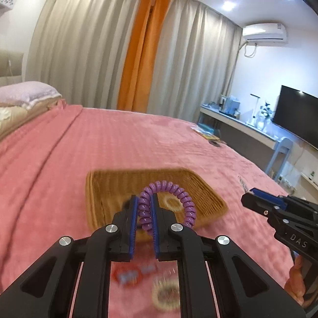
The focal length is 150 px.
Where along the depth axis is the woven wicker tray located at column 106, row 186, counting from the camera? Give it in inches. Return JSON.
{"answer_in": 13.2}
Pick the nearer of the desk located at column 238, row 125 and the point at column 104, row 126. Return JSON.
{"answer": "point at column 104, row 126"}
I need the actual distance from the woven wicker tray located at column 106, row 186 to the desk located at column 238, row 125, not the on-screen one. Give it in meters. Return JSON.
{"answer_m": 1.669}
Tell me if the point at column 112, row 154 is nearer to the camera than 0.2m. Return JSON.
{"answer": false}
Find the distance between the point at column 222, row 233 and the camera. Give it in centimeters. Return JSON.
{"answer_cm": 30.7}
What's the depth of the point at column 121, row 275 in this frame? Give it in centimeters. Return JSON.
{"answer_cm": 17.8}
